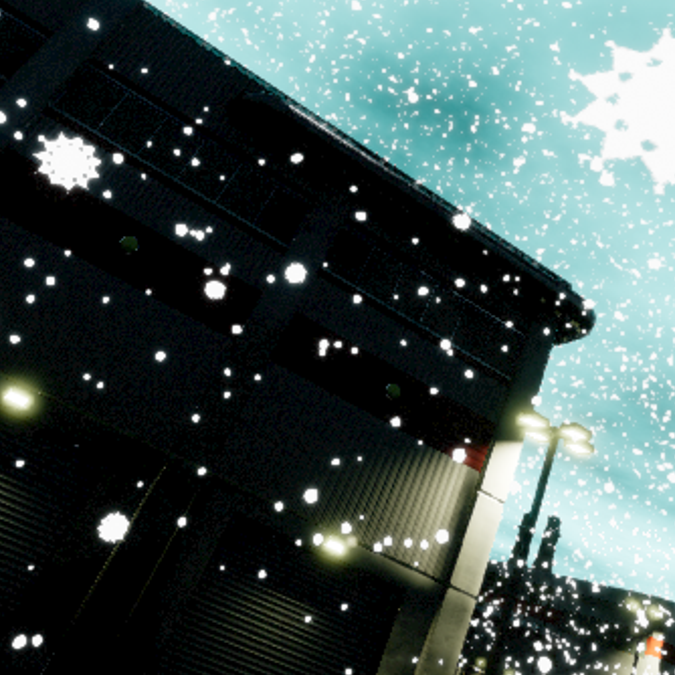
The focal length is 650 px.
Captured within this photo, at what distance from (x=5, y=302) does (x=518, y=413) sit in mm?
13884

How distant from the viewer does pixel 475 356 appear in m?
20.1

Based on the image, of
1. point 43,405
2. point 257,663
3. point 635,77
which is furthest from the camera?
point 257,663

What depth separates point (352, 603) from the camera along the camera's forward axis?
18.1m

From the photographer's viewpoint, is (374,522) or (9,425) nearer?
(9,425)

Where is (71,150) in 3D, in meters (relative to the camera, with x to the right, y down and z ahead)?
(-0.80, -0.59, 2.09)

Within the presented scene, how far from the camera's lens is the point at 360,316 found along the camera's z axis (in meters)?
18.9

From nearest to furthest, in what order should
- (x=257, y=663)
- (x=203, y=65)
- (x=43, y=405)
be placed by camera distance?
(x=43, y=405) → (x=257, y=663) → (x=203, y=65)

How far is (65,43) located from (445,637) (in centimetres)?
1828

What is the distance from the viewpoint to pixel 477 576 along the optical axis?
61.3ft

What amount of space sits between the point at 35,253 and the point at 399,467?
10.6m

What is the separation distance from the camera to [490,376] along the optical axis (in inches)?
790

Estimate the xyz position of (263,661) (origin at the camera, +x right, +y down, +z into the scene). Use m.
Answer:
(-1.47, 7.30, 17.22)

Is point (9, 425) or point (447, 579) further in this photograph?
point (447, 579)

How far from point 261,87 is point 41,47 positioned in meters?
5.63

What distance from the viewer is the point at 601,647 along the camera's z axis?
157 ft

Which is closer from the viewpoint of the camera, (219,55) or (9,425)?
(9,425)

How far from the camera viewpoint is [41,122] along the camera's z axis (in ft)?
55.4

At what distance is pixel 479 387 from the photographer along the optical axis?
19.9 meters

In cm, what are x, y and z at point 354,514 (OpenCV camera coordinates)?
(63, 440, 1806)

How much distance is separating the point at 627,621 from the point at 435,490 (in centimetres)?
3623

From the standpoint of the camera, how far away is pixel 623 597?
47446 mm

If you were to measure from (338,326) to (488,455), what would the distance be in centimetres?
585
